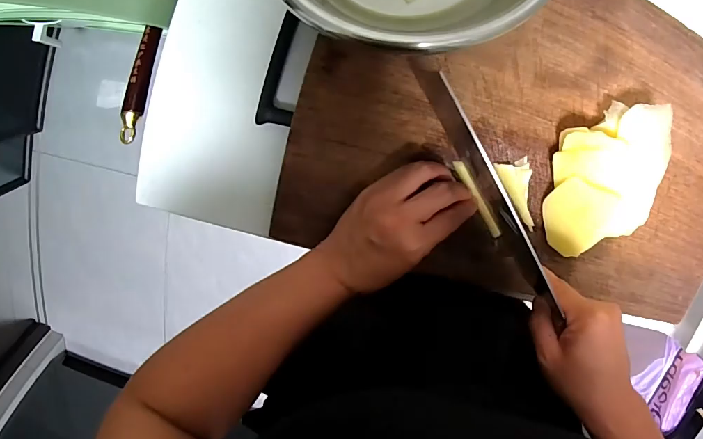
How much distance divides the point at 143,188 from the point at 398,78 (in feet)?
0.82

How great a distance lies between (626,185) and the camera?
280mm

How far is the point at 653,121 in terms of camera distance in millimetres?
269

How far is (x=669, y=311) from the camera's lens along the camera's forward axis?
0.36 m

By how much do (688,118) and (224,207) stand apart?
42.4cm

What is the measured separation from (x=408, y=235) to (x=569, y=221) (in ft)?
0.45

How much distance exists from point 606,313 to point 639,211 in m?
0.11

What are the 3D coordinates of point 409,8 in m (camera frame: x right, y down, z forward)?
(0.034, -0.156, 0.287)

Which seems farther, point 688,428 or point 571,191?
point 688,428

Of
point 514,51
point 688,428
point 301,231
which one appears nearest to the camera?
point 514,51

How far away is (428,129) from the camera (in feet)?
1.04

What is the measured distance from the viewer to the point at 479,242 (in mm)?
347

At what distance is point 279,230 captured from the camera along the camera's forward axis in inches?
13.78

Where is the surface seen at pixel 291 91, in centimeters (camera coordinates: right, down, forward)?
(-5.4, -10.5, 34.3)

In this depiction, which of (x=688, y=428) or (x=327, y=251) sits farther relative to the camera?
(x=688, y=428)

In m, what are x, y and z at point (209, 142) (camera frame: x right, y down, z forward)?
(-0.121, -0.064, 0.343)

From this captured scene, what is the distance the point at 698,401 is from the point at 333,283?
0.79m

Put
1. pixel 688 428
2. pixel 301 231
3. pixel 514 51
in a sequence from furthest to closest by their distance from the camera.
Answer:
pixel 688 428
pixel 301 231
pixel 514 51

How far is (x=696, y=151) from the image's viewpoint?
0.31 m

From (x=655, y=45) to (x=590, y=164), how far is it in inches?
5.50

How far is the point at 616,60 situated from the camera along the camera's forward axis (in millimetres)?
290

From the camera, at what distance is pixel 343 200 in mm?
334

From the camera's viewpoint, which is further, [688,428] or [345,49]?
[688,428]
